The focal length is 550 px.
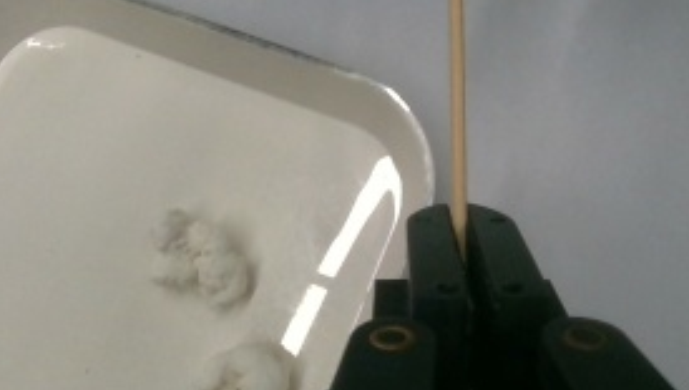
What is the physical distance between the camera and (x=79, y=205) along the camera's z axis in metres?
0.163

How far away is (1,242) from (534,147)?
15.3cm

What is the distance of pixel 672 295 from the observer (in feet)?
0.423

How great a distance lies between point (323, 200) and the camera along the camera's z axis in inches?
5.91

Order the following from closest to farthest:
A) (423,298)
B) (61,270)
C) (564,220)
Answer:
(423,298), (564,220), (61,270)

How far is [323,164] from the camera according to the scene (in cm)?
15.2

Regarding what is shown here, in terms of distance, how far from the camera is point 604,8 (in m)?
0.150

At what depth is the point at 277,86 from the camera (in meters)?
0.154

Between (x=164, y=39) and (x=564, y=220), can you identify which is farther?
(x=164, y=39)

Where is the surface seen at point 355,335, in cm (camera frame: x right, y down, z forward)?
(0.2, 1.8, 7.1)

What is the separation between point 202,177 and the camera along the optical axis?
0.158 m

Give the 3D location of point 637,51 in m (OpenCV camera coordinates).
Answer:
(0.081, -0.040, 0.145)

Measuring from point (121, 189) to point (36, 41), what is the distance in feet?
0.187

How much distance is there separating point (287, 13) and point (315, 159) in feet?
0.157

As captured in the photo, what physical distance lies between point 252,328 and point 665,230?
0.363 ft

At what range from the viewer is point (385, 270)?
14.2cm

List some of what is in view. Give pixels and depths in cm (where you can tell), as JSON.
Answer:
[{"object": "thin wooden skewer", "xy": [456, 69]}, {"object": "white tray", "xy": [179, 23], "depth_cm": 15.3}]
